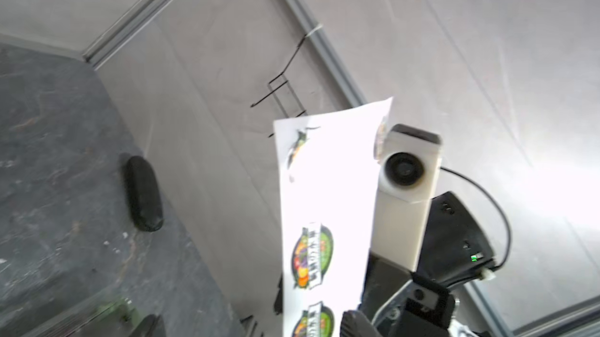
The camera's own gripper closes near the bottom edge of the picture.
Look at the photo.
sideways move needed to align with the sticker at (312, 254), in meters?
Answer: right by 0.020
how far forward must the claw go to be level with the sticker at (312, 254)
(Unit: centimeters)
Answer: 1.9
